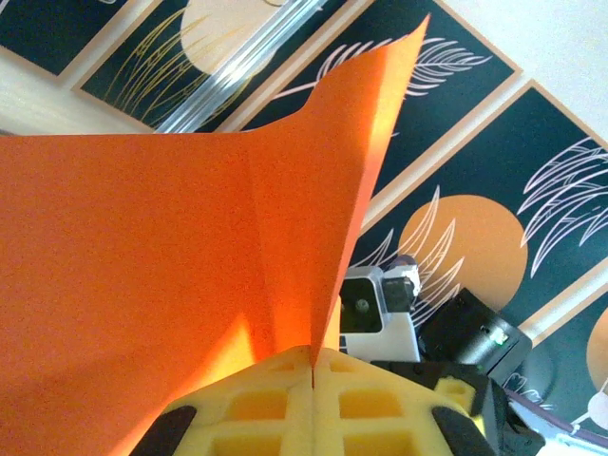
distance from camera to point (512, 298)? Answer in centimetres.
The depth is 66.0 cm.
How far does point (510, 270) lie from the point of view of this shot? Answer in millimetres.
I'd estimate 665 mm.
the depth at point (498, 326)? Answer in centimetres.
Around 28.0 cm.
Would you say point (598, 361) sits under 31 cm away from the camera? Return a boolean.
false
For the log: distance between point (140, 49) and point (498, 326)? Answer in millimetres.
689 mm or so.
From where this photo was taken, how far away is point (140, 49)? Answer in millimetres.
Close to 652 mm.
